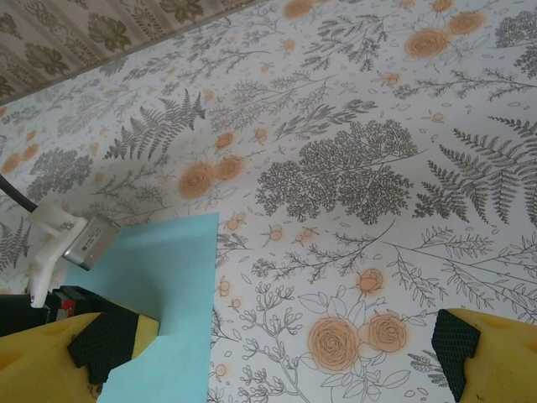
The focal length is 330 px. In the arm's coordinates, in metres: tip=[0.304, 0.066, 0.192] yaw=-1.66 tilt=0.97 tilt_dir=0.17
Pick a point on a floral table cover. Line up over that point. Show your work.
Floral table cover: pixel (357, 136)
Spot straight below the gripper: (359, 353)
Offset right in the image ≈ 0.025 m
Offset up in the image ≈ 0.190 m
Image right, in the arm's axes = (cos(yaw), sin(yaw)) = (cos(-1.66), sin(-1.66)) = (-0.089, -0.996)
Image up, in the arm's axes = (-sin(yaw), cos(yaw)) = (0.996, -0.089)
Move = offset right · image right + offset up · image up = 0.025 · (-0.089, -0.996) + 0.190 · (0.996, -0.089) = (0.187, -0.042) m
Goal = tip + move = (0.304, 0.066) + (0.187, -0.042) = (0.491, 0.024) m
Distance to move = √(0.187² + (-0.042)²) = 0.192 m
Lined up already (within 0.02 m)? 0.192 ≥ 0.02, so no
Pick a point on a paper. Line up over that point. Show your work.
Paper: pixel (155, 270)
Spot straight below the gripper: (359, 353)
Offset right in the image ≈ -0.193 m
Offset up in the image ≈ 0.083 m
Image right, in the arm's axes = (cos(yaw), sin(yaw)) = (cos(-1.66), sin(-1.66)) = (-0.089, -0.996)
Image up, in the arm's axes = (-sin(yaw), cos(yaw)) = (0.996, -0.089)
Move = offset right · image right + offset up · image up = -0.193 · (-0.089, -0.996) + 0.083 · (0.996, -0.089) = (0.100, 0.185) m
Goal = tip + move = (0.304, 0.066) + (0.100, 0.185) = (0.404, 0.251) m
Distance to move = √(0.100² + 0.185²) = 0.210 m
Lined up already (within 0.02 m)? 0.210 ≥ 0.02, so no
